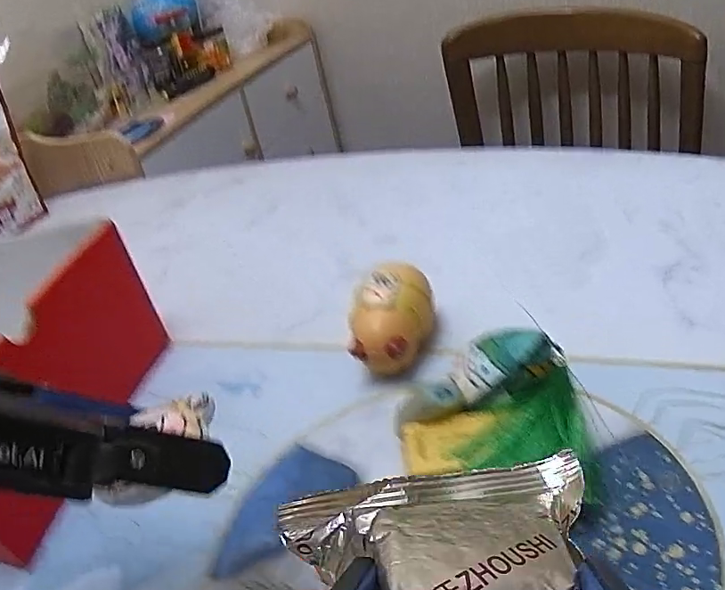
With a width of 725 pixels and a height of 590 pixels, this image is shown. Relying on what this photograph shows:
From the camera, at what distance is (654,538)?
0.258m

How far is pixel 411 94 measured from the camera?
130.8 centimetres

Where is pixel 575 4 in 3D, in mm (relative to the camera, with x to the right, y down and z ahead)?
(356, -541, 1087)

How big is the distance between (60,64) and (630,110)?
98.2 cm

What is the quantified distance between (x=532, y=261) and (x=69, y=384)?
319 mm

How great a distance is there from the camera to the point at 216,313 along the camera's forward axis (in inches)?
19.91

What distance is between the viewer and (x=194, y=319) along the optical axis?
507 millimetres

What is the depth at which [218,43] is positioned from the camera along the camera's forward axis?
114.5 cm

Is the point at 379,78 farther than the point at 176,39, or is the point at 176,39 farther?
the point at 379,78

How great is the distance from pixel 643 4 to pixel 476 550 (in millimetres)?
1168

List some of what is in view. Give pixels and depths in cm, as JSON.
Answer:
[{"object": "foil packet", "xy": [476, 577], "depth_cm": 13.0}]

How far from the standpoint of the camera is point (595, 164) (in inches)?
22.19

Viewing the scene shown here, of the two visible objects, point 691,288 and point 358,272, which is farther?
point 358,272

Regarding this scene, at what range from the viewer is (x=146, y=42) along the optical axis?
1.210m

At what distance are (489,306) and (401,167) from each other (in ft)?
0.829

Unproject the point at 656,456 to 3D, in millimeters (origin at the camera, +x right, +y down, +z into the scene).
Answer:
(143, 77, 295)

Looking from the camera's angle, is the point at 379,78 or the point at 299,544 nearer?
the point at 299,544

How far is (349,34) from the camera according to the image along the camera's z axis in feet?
4.181
